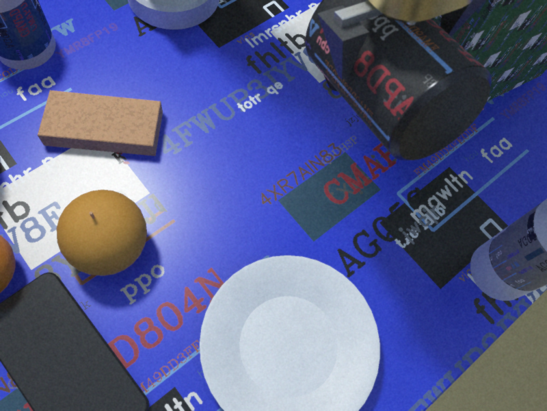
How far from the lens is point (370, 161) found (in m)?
0.552

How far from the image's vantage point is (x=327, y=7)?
337 mm

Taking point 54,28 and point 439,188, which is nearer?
point 439,188

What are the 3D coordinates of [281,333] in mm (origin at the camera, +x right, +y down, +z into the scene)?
(7, 115, 469)

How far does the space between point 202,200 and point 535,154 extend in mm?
369

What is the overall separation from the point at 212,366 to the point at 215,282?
0.079 metres

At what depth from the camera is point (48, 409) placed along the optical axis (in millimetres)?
424

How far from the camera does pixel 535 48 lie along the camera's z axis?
520 millimetres

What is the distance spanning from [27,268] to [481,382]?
119.1 cm

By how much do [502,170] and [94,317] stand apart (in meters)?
0.441

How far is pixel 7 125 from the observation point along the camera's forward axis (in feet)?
1.742

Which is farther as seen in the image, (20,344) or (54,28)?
(54,28)

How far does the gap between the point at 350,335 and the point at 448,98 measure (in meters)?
0.247

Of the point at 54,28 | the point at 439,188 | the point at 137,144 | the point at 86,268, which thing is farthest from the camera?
the point at 54,28

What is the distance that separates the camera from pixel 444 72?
0.289 meters

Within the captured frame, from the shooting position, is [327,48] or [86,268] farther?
[86,268]

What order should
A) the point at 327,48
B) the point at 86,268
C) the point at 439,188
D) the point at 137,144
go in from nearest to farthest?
the point at 327,48 < the point at 86,268 < the point at 137,144 < the point at 439,188

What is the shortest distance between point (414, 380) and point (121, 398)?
255mm

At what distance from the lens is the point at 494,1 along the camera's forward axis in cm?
38.7

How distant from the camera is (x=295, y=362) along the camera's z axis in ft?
1.509

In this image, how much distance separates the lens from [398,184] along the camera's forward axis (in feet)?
1.784

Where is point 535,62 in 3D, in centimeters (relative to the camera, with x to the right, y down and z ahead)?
(28.4, -15.4, 56.3)

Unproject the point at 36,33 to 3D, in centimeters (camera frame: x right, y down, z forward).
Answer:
(-24.1, -17.5, 52.9)
